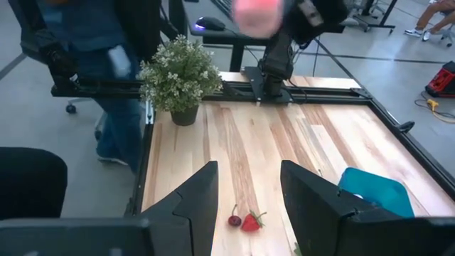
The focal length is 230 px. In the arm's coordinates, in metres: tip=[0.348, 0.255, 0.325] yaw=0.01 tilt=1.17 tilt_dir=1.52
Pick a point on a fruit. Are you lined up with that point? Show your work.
Fruit: at (234, 220)
Spot straight below the gripper: below the picture
Offset right in the picture ≈ 0.050 m
Offset up in the picture ≈ 0.127 m
Picture right, in the arm's axes = (cos(yaw), sin(yaw)) = (cos(0.01), sin(0.01)) = (1.000, 0.010)
Picture up, in the arm's axes = (-sin(yaw), cos(yaw)) = (-0.010, 1.000)
Move = offset right · picture right + offset up · picture up = 0.050 · (1.000, 0.010) + 0.127 · (-0.010, 1.000) = (0.049, 0.128) m
New position = tip + move = (0.348, 0.255) + (0.049, 0.128) = (0.397, 0.383) m
Length of the move = √(0.049² + 0.128²) = 0.137 m
Lined up (within 0.02 m)? 0.137 ≥ 0.02, so no
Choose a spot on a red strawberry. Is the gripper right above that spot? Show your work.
Red strawberry: at (253, 224)
Spot straight below the gripper: below the picture
Offset right in the picture ≈ 0.085 m
Offset up in the picture ≈ 0.121 m
Picture right, in the arm's axes = (cos(yaw), sin(yaw)) = (cos(0.01), sin(0.01)) = (1.000, 0.010)
Picture up, in the arm's axes = (-sin(yaw), cos(yaw)) = (-0.010, 1.000)
Move = offset right · picture right + offset up · picture up = 0.085 · (1.000, 0.010) + 0.121 · (-0.010, 1.000) = (0.084, 0.122) m
New position = tip + move = (0.348, 0.255) + (0.084, 0.122) = (0.432, 0.377) m
Length of the move = √(0.084² + 0.122²) = 0.148 m
Lined up (within 0.02 m)? 0.148 ≥ 0.02, so no
